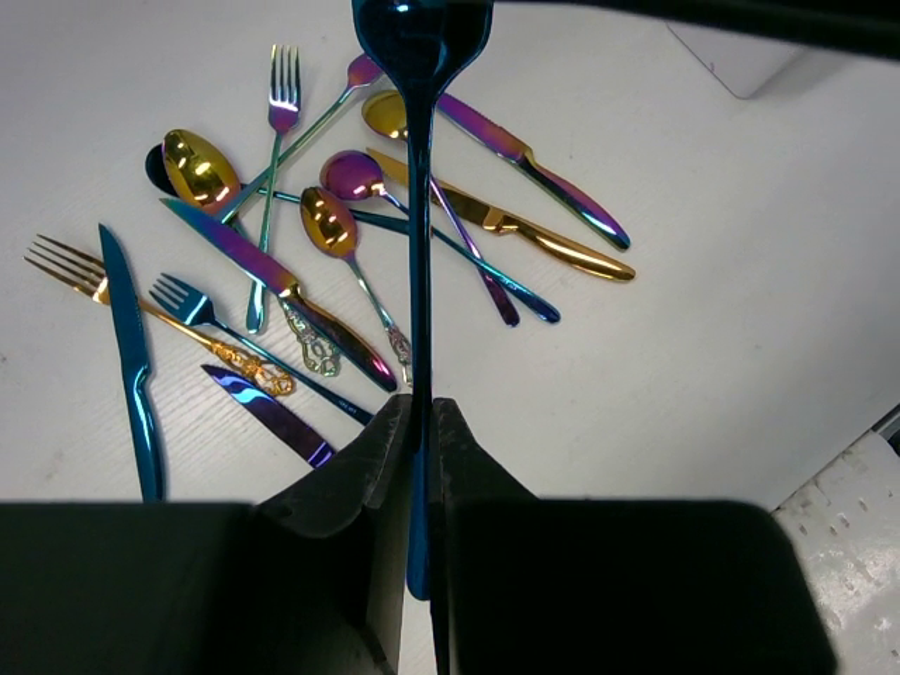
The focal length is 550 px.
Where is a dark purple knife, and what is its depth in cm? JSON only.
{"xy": [258, 263], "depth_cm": 38.8}
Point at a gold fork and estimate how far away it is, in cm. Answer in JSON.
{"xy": [82, 273], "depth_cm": 39.3}
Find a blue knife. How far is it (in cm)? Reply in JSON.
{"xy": [123, 301], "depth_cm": 38.8}
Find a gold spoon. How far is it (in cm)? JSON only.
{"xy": [329, 224], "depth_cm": 38.6}
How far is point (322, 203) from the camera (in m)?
0.385
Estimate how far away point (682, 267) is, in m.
0.402
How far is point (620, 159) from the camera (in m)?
0.413
